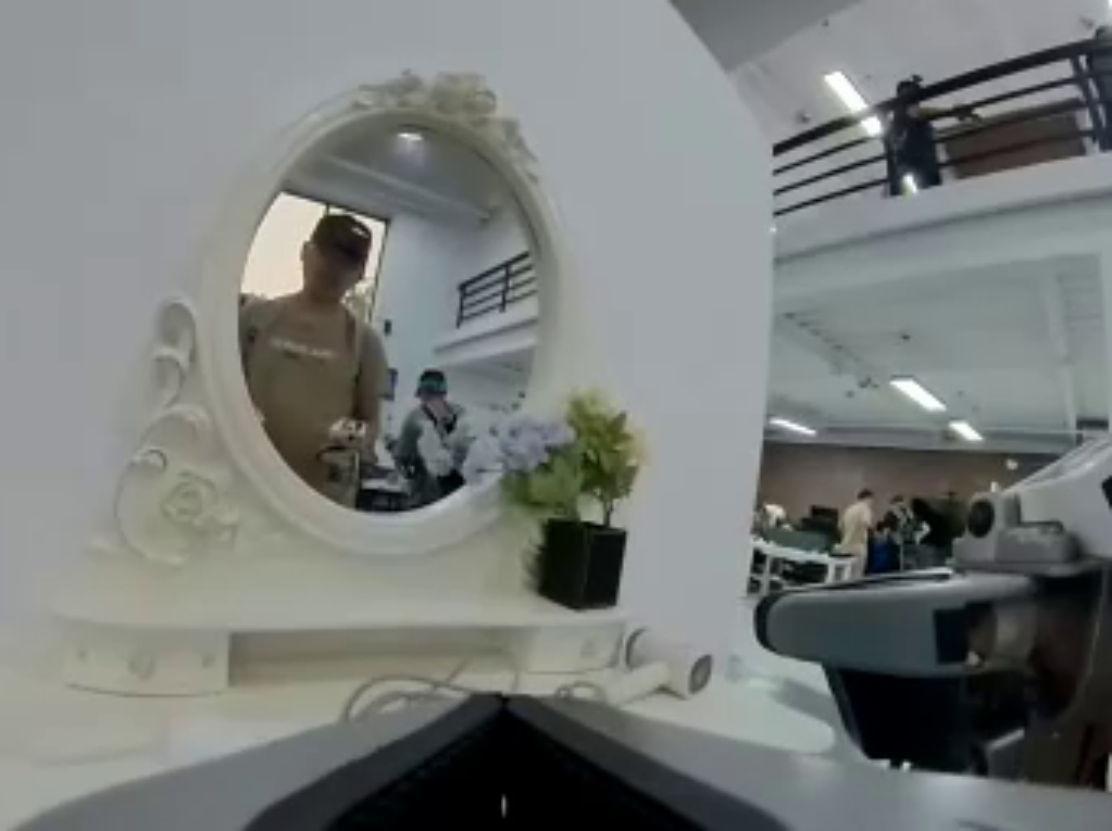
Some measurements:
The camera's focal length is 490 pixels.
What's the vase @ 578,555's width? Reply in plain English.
roughly 13.0 cm
